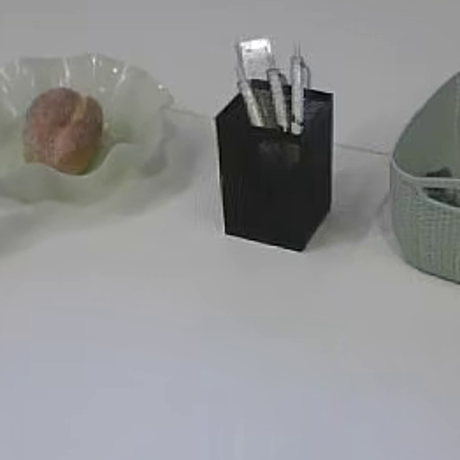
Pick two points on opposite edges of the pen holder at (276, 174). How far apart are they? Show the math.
True size ≈ 9.2 cm
Edges: (220, 170), (330, 170)
Size in pixels = 330 - 220 = 110 px
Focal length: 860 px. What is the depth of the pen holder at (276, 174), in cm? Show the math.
Depth = focal length * true size / size in pixels = 860 * 9.2 / 110 = 71.9 cm
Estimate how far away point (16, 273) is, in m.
0.690
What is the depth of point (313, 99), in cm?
69.0
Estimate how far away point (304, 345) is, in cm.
62.6
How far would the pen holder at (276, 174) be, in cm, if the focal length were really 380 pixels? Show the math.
Depth = focal length * true size / size in pixels = 380 * 9.2 / 110 = 31.8 cm
